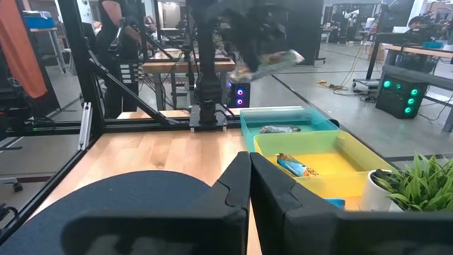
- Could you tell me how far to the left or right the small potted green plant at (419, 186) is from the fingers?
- Roughly 264 millimetres to the right.
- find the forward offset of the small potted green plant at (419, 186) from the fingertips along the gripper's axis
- 174 millimetres from the fingertips.
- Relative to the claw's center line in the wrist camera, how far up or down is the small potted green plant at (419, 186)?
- Shift 137 millimetres down to line up.
